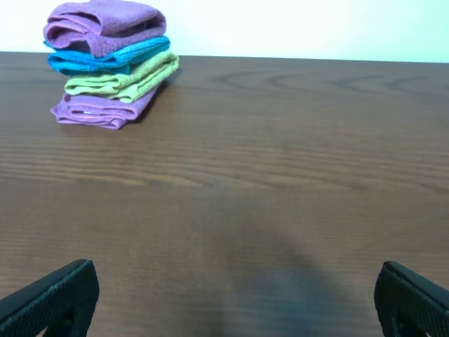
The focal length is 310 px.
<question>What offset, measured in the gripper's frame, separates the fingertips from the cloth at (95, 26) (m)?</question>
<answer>0.17 m to the left; 0.07 m up; 0.33 m forward.</answer>
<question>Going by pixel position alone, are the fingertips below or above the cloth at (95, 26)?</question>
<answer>Below.</answer>
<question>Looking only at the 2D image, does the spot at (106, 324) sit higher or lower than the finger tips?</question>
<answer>Lower.</answer>
